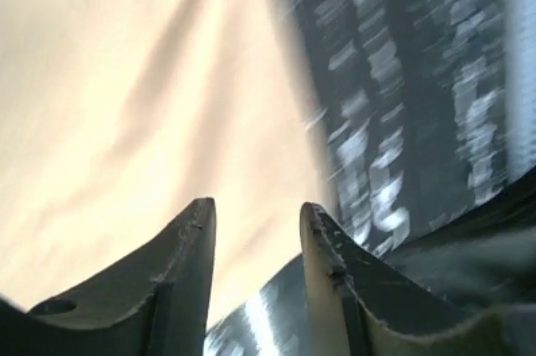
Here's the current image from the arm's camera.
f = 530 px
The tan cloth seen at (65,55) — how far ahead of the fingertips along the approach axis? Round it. ~3 inches
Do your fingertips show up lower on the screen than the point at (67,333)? no
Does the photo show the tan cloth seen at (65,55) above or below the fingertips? above
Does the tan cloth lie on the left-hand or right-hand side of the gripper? left
